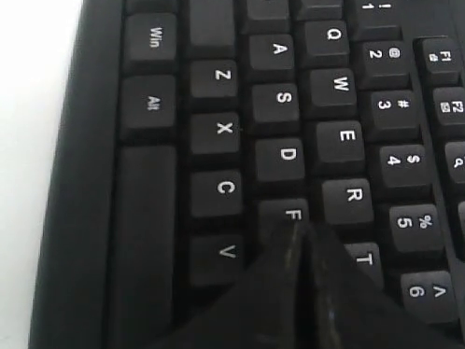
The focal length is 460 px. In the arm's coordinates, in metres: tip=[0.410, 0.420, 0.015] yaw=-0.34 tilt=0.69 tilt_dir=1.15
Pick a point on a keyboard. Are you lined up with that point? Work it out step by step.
Keyboard: pixel (224, 86)
Where the gripper would land if lowered straight down: (300, 281)
Offset right in the picture: about -0.024 m
Offset up in the picture: about 0.059 m
Picture right, in the arm's axes = (cos(yaw), sin(yaw)) = (cos(-0.34), sin(-0.34)) = (0.943, -0.333)
Picture up, in the arm's axes = (-sin(yaw), cos(yaw)) = (0.333, 0.943)
Move = offset right * picture right + offset up * picture up = -0.024 * (0.943, -0.333) + 0.059 * (0.333, 0.943) = (-0.003, 0.064) m
Target = tip + move = (0.410, 0.420) + (-0.003, 0.064) = (0.407, 0.484) m
Distance to move = sqrt((-0.003)^2 + 0.064^2) = 0.064 m
Lined up (within 0.02 m)? 0.064 >= 0.02, so no
